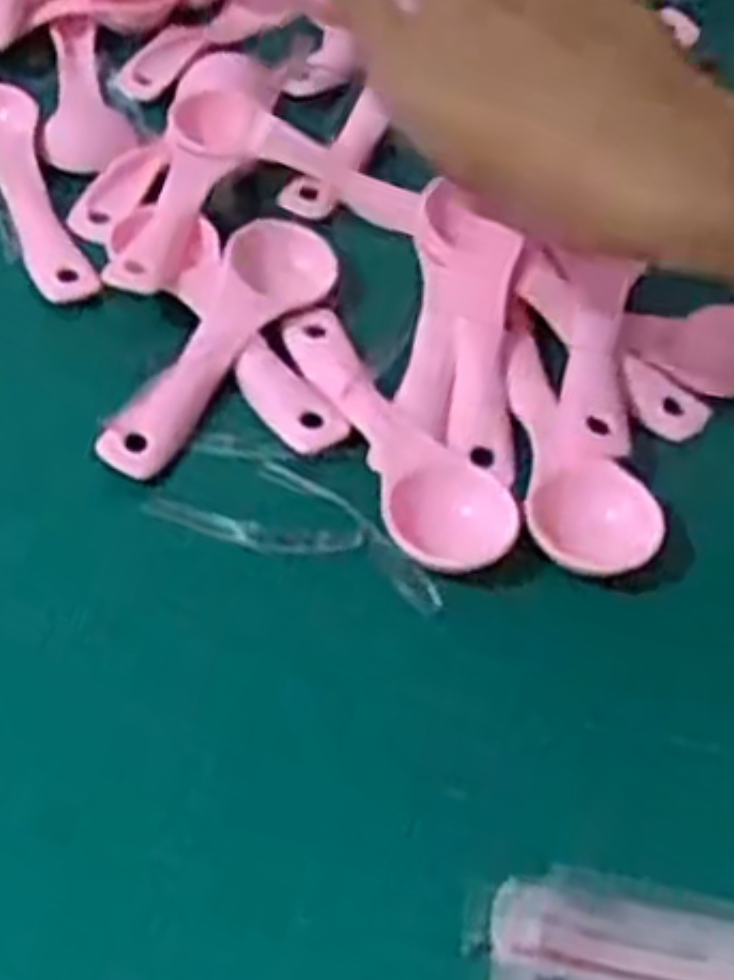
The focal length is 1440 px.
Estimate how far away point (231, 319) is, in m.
0.440
